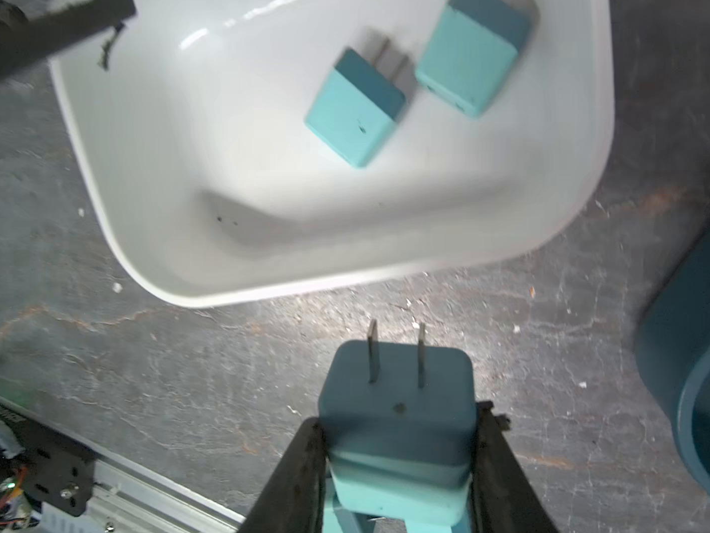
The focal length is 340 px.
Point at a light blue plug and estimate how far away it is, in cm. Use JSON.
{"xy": [356, 108], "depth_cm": 18.3}
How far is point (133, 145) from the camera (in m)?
0.202
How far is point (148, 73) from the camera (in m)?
0.215
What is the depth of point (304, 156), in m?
0.216
